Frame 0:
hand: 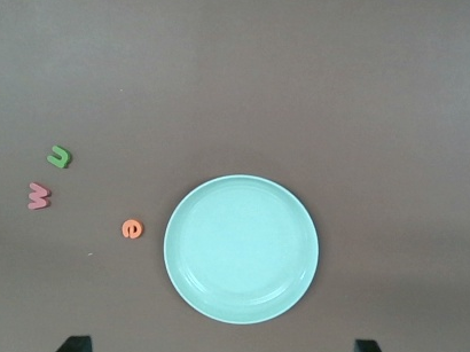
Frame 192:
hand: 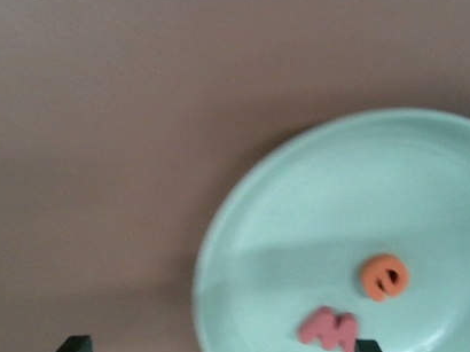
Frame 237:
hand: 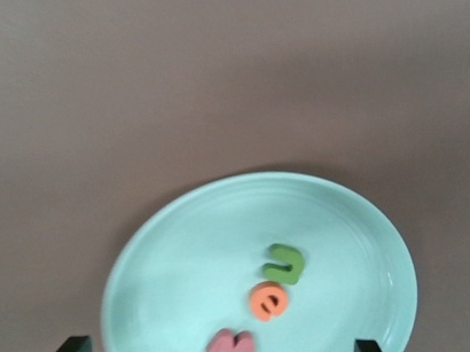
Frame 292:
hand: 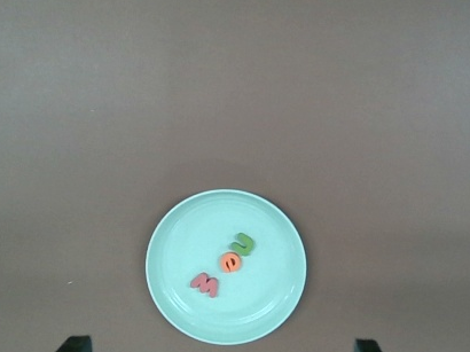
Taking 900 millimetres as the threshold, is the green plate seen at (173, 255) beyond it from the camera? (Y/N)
N
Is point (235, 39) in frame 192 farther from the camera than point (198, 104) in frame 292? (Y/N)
N
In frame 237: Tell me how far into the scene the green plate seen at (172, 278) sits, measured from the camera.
about 286 millimetres
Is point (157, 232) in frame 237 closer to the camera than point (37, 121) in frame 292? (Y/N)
Y
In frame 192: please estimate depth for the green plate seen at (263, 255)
about 240 millimetres
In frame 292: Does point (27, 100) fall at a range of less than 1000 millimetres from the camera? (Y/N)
Y
